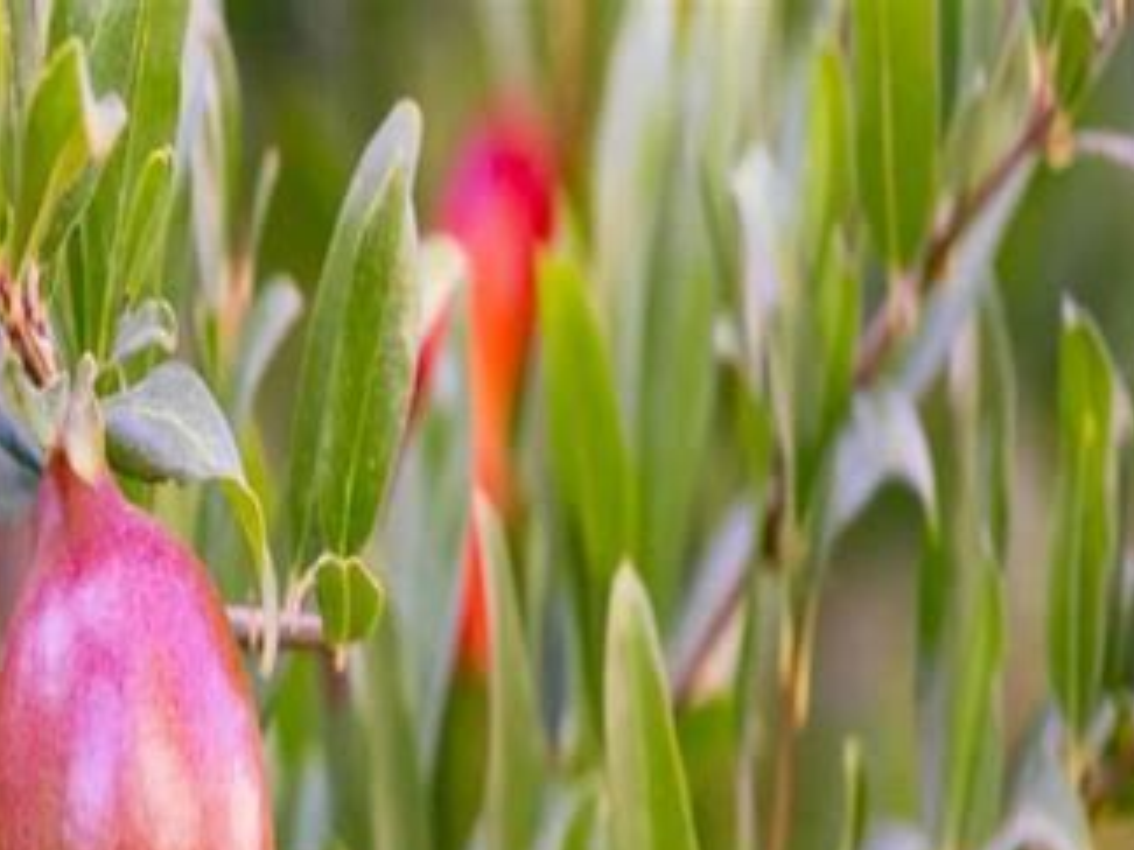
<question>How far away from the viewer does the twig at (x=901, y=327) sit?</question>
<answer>I'd say 19 in.</answer>
